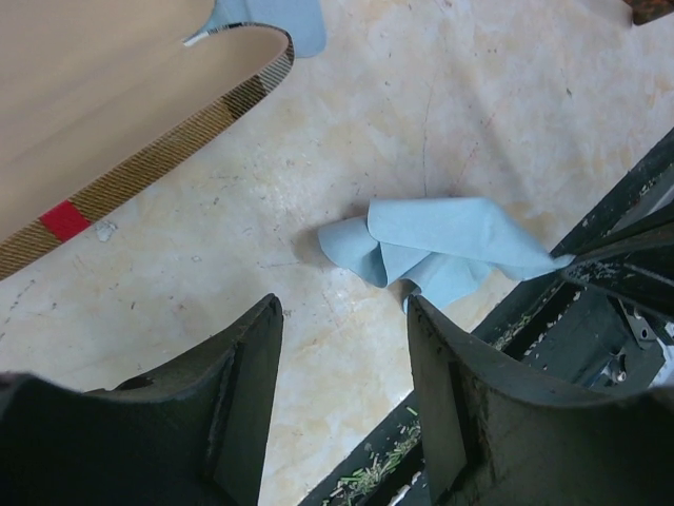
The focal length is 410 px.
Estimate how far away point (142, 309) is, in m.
0.179
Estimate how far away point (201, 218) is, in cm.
19.0
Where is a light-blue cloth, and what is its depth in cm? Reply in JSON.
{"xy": [443, 245], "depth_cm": 22.0}
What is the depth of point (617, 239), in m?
0.219
